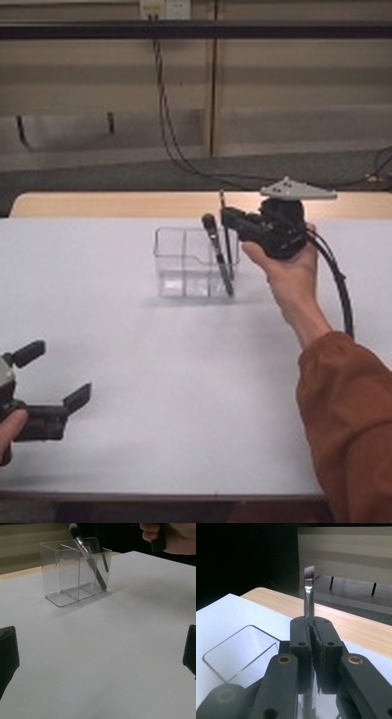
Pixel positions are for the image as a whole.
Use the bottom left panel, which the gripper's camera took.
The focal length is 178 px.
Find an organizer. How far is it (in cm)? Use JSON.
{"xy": [64, 580], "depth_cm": 30.0}
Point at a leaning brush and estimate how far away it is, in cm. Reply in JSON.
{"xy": [90, 557], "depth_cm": 31.1}
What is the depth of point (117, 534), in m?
1.327
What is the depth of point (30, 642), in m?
0.245
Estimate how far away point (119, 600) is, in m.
0.357
